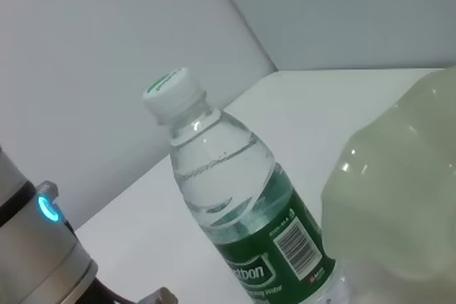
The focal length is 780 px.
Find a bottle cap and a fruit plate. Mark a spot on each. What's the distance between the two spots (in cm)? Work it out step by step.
Bottle cap: pixel (177, 89), depth ≈ 43.2 cm
Fruit plate: pixel (394, 192), depth ≈ 51.5 cm
Difference in the image plane ≈ 15.3 cm
Depth difference = 51.5 - 43.2 = 8.3 cm
Straight-line distance = √(difference in the image plane² + depth difference²) = √(15.3² + 8.3²) = 17.4 cm
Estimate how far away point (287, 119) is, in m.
0.815
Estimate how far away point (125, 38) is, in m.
0.907
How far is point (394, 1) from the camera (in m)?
0.711
